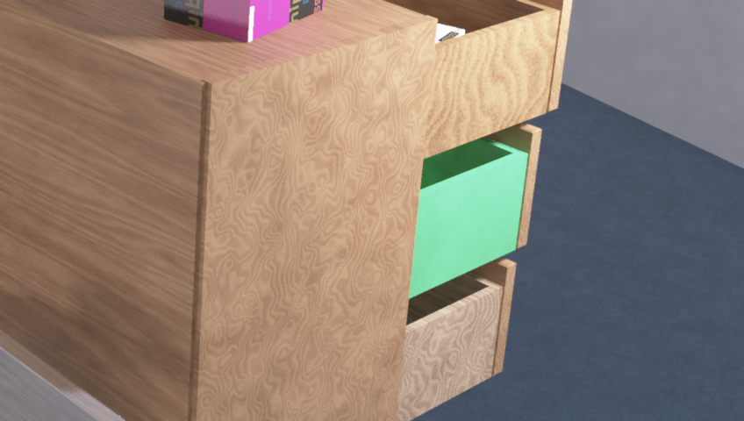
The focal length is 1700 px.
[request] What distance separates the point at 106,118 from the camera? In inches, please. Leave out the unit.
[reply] 43.1
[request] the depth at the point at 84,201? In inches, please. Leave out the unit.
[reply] 44.7
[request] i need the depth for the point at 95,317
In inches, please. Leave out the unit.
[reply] 45.7
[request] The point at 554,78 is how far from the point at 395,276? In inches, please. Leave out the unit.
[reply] 8.7
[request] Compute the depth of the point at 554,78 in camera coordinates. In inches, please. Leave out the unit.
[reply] 52.7
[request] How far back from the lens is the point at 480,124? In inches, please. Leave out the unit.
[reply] 50.6
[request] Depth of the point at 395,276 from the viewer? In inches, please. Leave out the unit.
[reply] 48.8
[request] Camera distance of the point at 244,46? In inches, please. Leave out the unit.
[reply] 42.9
